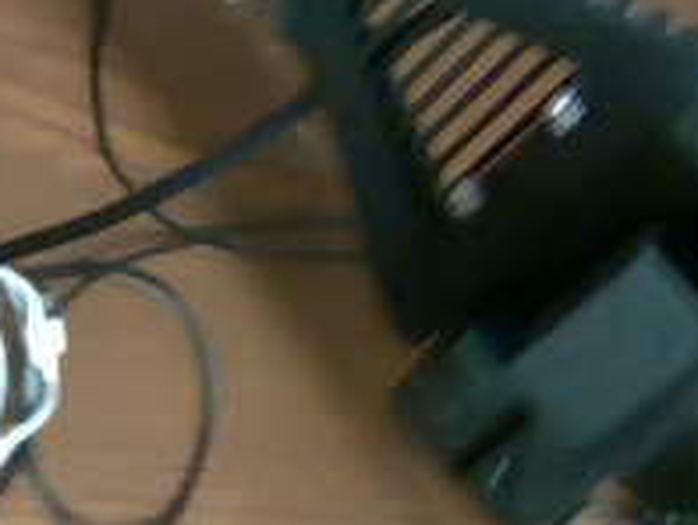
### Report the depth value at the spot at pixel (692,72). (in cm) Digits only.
18.0

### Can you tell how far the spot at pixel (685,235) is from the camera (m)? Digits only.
0.182

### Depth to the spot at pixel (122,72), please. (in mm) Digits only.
557

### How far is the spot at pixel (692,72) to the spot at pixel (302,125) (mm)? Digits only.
466

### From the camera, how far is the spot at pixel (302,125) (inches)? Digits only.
25.1

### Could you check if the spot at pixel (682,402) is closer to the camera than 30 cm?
Yes

